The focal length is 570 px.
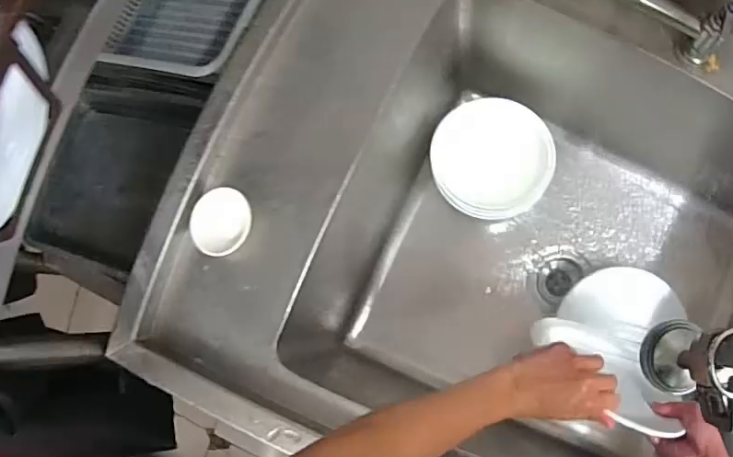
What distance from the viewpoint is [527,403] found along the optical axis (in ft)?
1.709

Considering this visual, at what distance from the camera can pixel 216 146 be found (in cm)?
65.6

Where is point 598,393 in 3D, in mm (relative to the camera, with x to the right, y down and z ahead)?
(240, 170, 535)

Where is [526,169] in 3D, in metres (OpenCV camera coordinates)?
(0.242, -0.095, 0.849)

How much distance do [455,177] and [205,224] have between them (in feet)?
1.331

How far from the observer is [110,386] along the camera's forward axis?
2.141 ft

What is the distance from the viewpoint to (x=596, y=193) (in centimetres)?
95.7

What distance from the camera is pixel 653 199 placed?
92.4 centimetres

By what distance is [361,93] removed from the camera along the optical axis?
660mm

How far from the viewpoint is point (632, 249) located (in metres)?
0.924

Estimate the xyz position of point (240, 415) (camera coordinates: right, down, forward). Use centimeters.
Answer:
(-14.3, 19.5, 58.3)

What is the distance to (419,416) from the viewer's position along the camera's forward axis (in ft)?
1.537

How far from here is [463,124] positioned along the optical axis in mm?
879
